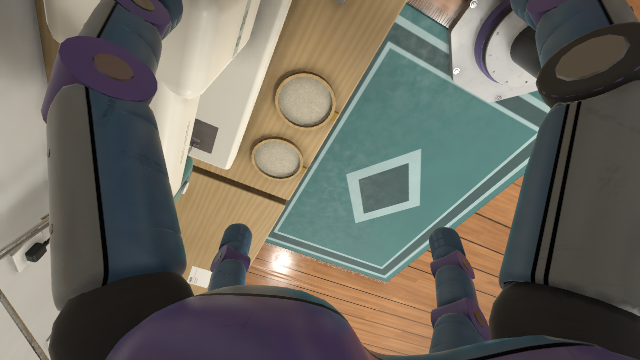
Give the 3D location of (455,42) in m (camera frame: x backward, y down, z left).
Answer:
(-1.142, -0.546, -0.538)

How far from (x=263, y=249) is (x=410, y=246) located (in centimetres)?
109.0

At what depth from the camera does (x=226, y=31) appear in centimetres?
28.4

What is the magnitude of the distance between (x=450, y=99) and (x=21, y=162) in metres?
1.47

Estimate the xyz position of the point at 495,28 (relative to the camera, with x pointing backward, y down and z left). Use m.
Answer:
(-1.026, -0.541, -0.627)

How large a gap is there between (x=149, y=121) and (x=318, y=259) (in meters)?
2.25

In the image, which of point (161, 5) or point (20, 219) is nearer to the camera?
point (161, 5)

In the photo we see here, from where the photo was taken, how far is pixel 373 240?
2039mm

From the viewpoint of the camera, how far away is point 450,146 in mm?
1501

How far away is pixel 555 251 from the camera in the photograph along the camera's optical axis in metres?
0.05

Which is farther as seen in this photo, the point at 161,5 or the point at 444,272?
the point at 444,272

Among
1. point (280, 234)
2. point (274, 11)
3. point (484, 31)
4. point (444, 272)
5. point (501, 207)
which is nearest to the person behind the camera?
point (444, 272)

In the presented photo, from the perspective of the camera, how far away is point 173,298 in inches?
2.14

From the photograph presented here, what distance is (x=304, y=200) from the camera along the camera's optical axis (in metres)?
1.82

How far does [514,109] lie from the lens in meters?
1.35

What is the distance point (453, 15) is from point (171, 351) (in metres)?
1.39

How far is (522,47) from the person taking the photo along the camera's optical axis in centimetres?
98.9

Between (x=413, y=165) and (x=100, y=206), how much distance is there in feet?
5.38

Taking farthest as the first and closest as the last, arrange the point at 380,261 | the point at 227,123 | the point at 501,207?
the point at 380,261
the point at 501,207
the point at 227,123

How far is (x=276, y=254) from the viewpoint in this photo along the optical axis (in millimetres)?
2227

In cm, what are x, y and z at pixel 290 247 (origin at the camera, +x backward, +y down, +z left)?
(-214.8, 50.5, 22.1)

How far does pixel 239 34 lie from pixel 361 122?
3.738ft

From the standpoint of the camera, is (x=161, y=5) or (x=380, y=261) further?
(x=380, y=261)
